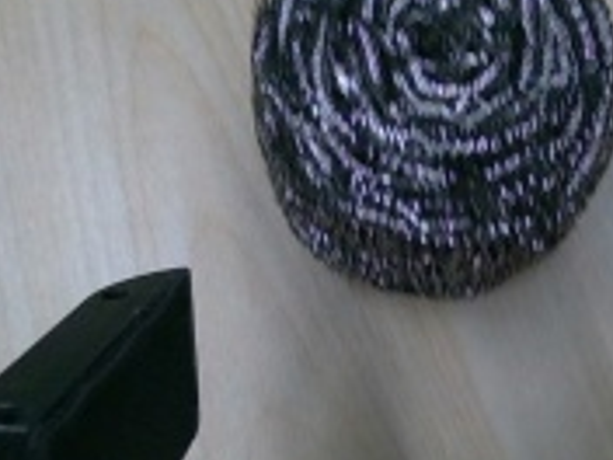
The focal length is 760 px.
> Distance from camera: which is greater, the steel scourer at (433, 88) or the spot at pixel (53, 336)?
the steel scourer at (433, 88)
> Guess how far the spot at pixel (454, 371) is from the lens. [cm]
around 13.2 centimeters
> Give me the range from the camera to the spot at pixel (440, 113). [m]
around 0.106 meters
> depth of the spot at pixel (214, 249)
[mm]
around 146 millimeters
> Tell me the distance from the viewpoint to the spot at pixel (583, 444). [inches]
around 4.9 inches
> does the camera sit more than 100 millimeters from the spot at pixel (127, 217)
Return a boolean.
true
